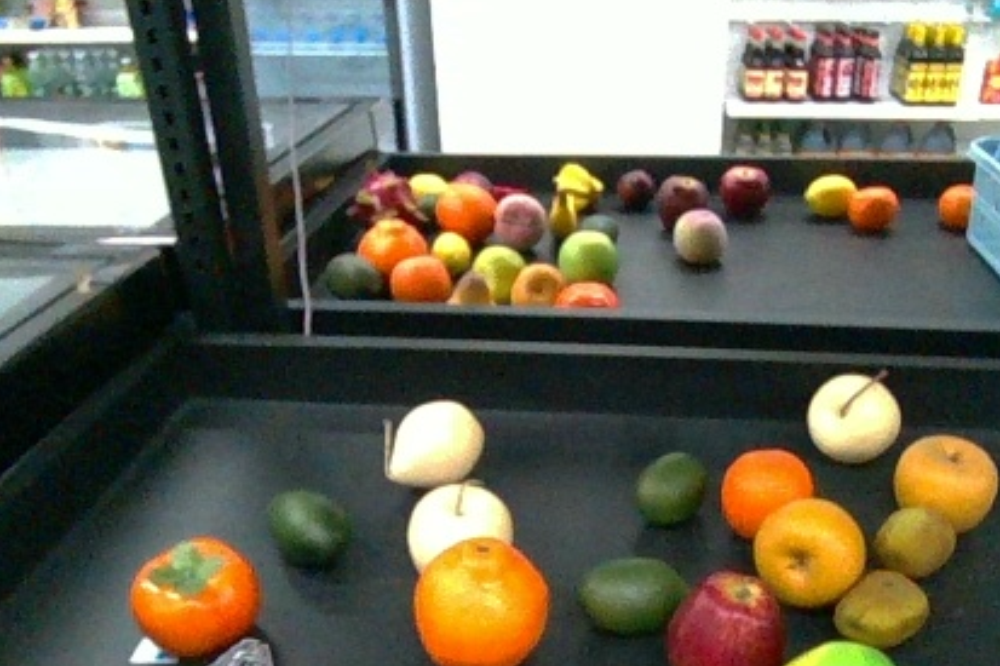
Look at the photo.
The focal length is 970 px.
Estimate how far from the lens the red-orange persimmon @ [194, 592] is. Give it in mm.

682 mm

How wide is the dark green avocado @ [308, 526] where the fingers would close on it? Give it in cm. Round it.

7 cm

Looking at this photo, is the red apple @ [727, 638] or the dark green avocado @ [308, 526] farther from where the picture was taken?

the dark green avocado

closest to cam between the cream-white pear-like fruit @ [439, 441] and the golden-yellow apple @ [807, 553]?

the golden-yellow apple

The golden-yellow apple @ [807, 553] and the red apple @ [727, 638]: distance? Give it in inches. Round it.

5 in

